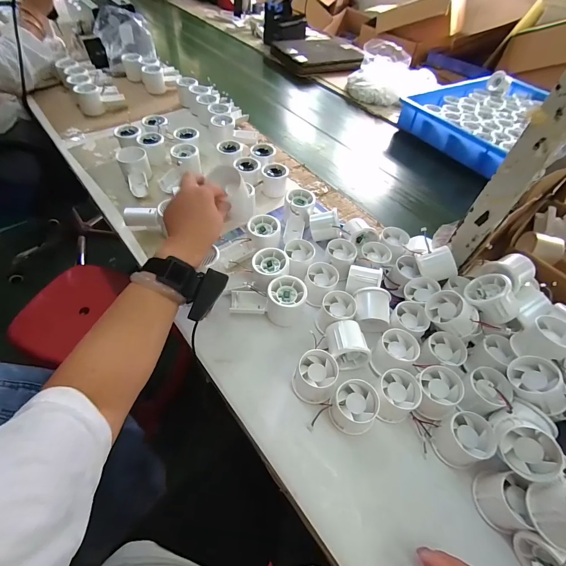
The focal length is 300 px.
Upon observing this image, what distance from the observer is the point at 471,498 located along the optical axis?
34.9cm

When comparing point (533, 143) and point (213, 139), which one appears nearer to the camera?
point (533, 143)

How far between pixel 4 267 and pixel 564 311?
1.757 metres

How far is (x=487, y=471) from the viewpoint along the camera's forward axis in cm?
35.8

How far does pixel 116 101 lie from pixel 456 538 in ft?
3.667

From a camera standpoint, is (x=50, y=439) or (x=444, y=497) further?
(x=444, y=497)

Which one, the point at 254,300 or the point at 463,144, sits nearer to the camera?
the point at 254,300

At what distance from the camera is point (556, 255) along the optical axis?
55.5cm

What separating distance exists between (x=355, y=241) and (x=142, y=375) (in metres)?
0.391

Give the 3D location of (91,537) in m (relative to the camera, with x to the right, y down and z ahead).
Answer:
(-0.368, 0.489, 0.580)

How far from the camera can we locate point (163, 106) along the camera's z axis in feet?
3.008

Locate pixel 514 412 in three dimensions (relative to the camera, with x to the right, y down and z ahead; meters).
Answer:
(0.280, 0.156, 0.364)

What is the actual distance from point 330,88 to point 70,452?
1.201 m

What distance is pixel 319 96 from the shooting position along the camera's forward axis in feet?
3.446

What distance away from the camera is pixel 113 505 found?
63.2cm

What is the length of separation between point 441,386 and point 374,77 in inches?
40.48

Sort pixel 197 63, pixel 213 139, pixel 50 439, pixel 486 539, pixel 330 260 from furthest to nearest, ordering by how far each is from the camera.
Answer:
pixel 197 63, pixel 213 139, pixel 330 260, pixel 486 539, pixel 50 439

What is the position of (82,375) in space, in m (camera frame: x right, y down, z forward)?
(-0.202, 0.093, 0.303)

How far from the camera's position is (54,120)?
0.922 m

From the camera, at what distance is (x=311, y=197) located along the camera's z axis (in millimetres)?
581

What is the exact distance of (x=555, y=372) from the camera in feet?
1.153

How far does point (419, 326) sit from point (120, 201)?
2.020 ft

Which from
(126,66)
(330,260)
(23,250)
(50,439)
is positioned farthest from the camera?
(23,250)
